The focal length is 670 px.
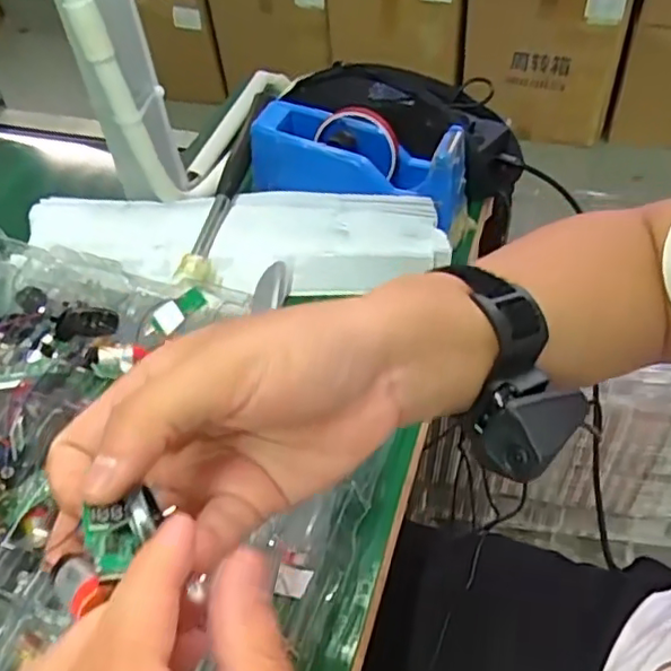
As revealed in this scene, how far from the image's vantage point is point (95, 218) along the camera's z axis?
628mm

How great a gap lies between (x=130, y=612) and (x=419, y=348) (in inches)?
5.88

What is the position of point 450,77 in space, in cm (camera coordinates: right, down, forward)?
(38.6, -86.8, 223.7)

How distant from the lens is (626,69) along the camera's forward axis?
5.985 feet

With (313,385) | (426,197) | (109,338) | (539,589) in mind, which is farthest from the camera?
(426,197)

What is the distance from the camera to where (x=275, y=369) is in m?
0.221

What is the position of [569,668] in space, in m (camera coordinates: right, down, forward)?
(0.172, 0.245, 0.489)

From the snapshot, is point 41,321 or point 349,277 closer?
point 41,321

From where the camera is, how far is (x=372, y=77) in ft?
2.328

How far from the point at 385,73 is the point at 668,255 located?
1.458ft

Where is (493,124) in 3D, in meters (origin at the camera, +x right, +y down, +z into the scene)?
(0.162, -0.216, 0.683)

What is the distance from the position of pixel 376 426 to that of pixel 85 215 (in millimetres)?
473

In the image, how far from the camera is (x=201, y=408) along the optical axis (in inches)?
8.38

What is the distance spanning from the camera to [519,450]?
10.99 inches

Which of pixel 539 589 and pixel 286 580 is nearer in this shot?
pixel 286 580

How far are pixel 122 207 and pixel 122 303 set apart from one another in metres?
0.199

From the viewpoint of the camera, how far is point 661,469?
2.877 feet

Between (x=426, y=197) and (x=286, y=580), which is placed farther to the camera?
(x=426, y=197)

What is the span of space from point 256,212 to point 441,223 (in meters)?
0.174

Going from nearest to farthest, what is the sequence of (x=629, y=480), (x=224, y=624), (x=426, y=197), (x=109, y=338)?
(x=224, y=624), (x=109, y=338), (x=426, y=197), (x=629, y=480)

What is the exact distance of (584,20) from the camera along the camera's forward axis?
1.734 metres

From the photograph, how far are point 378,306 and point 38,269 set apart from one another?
0.324m

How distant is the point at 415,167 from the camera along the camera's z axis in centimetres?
62.7
